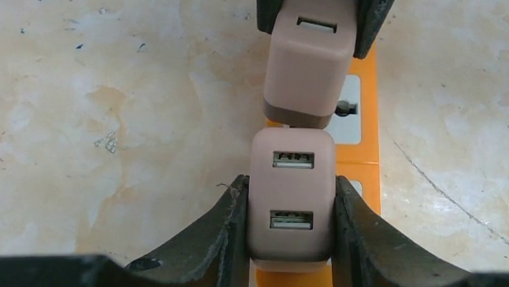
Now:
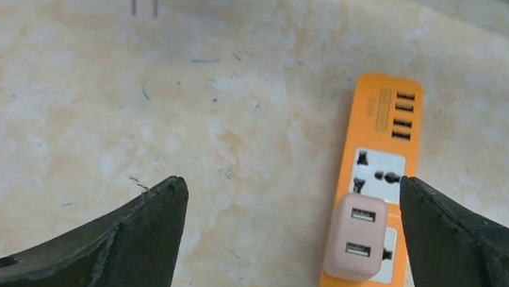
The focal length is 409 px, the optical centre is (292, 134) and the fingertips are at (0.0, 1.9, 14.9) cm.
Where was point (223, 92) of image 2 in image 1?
[91, 33]
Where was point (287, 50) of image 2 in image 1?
out of view
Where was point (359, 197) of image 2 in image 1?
[285, 133]
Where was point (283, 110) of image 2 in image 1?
[180, 46]
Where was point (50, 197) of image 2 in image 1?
out of view
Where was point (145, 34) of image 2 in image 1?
out of view
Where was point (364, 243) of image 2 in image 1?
[300, 207]
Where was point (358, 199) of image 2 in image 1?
[283, 137]
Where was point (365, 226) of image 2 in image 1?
[299, 178]
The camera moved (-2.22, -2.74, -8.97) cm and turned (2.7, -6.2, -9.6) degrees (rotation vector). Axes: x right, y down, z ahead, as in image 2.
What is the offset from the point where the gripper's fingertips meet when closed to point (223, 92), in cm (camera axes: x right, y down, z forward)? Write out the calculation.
Match in image 1: (91, 33)
Lens distortion: small
With the camera's turn undone = (91, 33) rotated by (-2.7, 6.2, 9.6) degrees = (162, 30)
Shift in y = 30 - 92 = -62 px
Pixels from centre = 30 - 134 = -104 px
Depth = (focal length · move down - pixels from centre · move ahead) / shift = (409 · (-2.74) - (-104) · (-8.97)) / (-62) = (-1120.66 - 932.88) / (-62) = -2053.54 / (-62) = 33.1 cm
Right of the camera = (x - centre x) · depth / focal length = (223 - 292) · 33.1 / 409 = -5.6 cm
Down from the camera = (y - centre y) · depth / focal length = (92 - 134) · 33.1 / 409 = -3.4 cm
Offset = (right, down, depth) - fingertips = (-5.6, -3.4, 33.1) - (0.0, 1.9, 14.9) = (-5.6, -5.3, 18.2) cm
Between the fingers? no
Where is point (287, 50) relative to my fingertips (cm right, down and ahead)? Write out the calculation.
Match in image 1: out of view, so can't triangulate
Estimated depth ≈ 34.5 cm
Right of the camera = (x - centre x) · depth / focal length = (287 - 292) · 34.5 / 409 = -0.4 cm
Down from the camera = (y - centre y) · depth / focal length = (50 - 134) · 34.5 / 409 = -7.1 cm
Offset = (right, down, depth) - fingertips = (-0.4, -7.1, 34.5) - (0.0, 1.9, 14.9) = (-0.4, -9.0, 19.6) cm
Between the fingers? no
